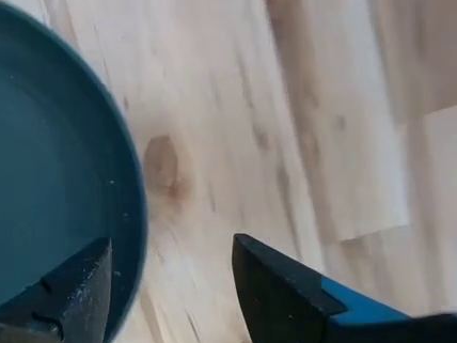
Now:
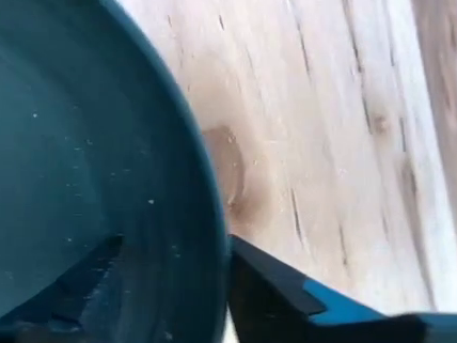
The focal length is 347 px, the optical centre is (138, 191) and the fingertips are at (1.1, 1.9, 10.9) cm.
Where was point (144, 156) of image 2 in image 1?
[108, 153]
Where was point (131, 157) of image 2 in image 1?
[102, 153]
